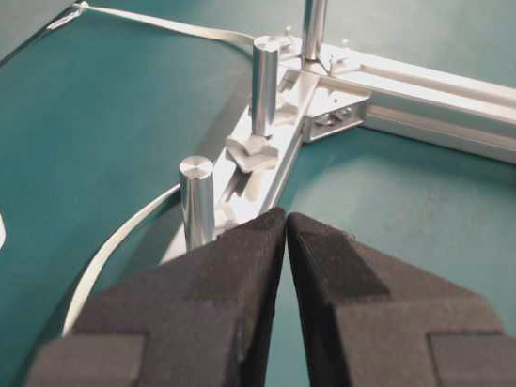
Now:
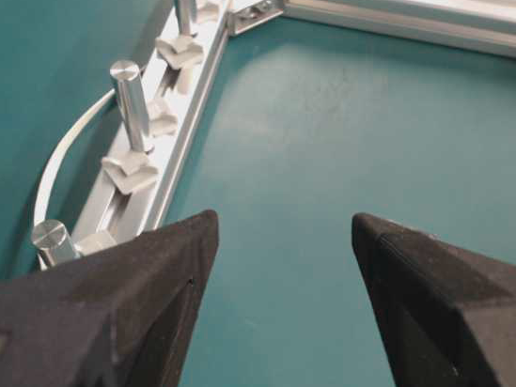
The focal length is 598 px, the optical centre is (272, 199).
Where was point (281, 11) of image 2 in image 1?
[360, 121]
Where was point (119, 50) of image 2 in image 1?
[183, 148]
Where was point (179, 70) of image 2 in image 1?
[249, 174]
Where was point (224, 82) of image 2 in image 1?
[294, 191]
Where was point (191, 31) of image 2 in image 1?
[265, 132]
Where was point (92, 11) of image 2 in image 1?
[156, 106]
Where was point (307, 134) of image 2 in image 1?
hidden
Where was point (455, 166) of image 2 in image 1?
out of view
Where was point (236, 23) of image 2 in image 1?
[311, 129]
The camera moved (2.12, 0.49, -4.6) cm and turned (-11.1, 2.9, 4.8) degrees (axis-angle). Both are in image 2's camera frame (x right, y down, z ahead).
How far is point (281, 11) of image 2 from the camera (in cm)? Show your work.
In image 1: (360, 121)
Lens distortion: small
Without the rotation = (360, 121) rotated by (11.1, -2.9, -4.8) degrees = (321, -7)
Disparity in x = 321 − 281 = 40 px
Pixels from centre = 321 − 272 = 49 px
Depth = (focal length × move right − pixels from centre × move ahead) ÷ disparity = (598 × 2.12 − 49 × (-4.6)) ÷ 40 = (1267.76 − (-225.4)) ÷ 40 = 1493.16 ÷ 40 = 37.3 cm
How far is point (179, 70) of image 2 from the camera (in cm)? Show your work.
In image 1: (249, 174)
Lens distortion: small
Without the rotation = (249, 174) rotated by (11.1, -2.9, -4.8) degrees = (210, 59)
Disparity in x = 210 − 179 = 31 px
Pixels from centre = 210 − 272 = -62 px
Depth = (focal length × move right − pixels from centre × move ahead) ÷ disparity = (598 × 2.12 − (-62) × (-4.6)) ÷ 31 = (1267.76 − 285.2) ÷ 31 = 982.56 ÷ 31 = 31.7 cm
